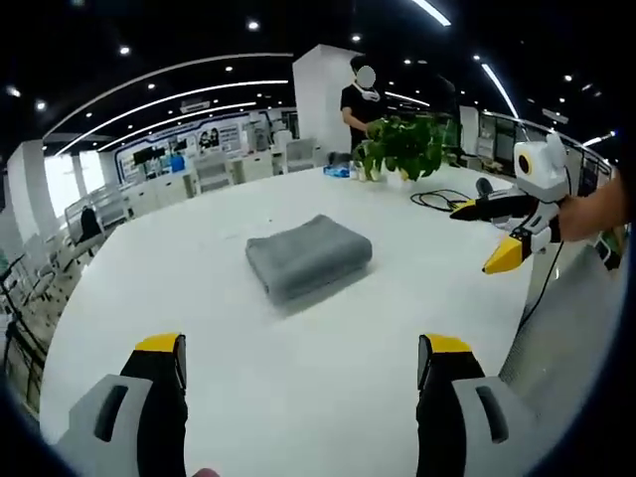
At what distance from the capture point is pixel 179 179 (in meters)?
2.145

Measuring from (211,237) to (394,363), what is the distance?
50.8cm

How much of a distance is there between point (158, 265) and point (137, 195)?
2.436 meters

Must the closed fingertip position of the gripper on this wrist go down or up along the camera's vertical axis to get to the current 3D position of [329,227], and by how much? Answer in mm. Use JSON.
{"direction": "up", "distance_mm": 81}

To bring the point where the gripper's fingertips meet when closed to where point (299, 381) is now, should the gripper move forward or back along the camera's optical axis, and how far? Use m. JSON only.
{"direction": "forward", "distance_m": 0.069}

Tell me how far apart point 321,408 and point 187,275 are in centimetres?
35.2

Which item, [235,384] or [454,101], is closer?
[235,384]

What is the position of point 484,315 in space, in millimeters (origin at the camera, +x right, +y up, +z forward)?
(261, -110, 224)

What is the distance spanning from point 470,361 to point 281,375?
19.8 centimetres

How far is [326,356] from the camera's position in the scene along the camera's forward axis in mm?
221

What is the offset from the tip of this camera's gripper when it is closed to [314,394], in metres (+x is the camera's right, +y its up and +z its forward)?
(0.005, -0.107, 0.054)

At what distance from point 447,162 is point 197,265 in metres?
1.938

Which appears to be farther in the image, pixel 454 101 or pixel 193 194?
pixel 193 194

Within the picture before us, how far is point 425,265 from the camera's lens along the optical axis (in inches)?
13.77

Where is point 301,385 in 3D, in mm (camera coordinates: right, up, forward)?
(-11, -153, 189)

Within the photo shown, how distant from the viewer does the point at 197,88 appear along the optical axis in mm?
3577

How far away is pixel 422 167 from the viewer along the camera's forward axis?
610mm

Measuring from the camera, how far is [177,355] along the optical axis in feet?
0.249

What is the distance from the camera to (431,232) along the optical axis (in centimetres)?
45.8

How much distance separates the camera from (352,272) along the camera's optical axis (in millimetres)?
354

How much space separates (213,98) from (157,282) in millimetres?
6776

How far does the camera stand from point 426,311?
0.258m

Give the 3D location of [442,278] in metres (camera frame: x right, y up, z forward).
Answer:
(0.227, -0.062, 0.311)

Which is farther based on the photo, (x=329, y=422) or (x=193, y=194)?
(x=193, y=194)

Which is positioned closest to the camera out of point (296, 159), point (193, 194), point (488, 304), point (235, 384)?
point (235, 384)

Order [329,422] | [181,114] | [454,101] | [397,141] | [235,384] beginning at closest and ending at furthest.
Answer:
1. [329,422]
2. [235,384]
3. [397,141]
4. [454,101]
5. [181,114]

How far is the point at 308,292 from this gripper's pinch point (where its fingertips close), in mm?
196
